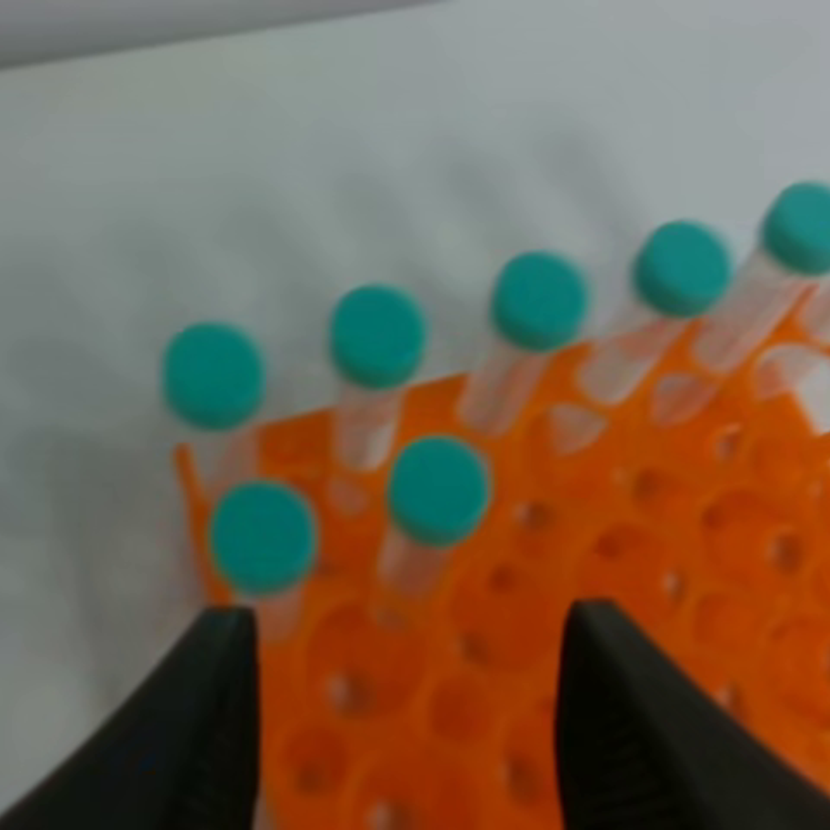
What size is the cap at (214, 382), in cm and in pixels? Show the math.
True size ≈ 2.1 cm
Endpoints: (214, 322), (214, 429)
Apparent size = 429 − 322 = 107 px
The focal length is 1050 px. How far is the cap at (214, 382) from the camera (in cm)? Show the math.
Distance from the camera = focal length × true size ÷ apparent size = 1050 × 2.1 ÷ 107 = 20.6 cm
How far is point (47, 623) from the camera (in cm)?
28.5
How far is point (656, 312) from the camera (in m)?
0.24
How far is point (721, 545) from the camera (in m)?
0.28
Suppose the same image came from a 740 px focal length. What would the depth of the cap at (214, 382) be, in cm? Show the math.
Distance from the camera = focal length × true size ÷ apparent size = 740 × 2.1 ÷ 107 = 14.5 cm
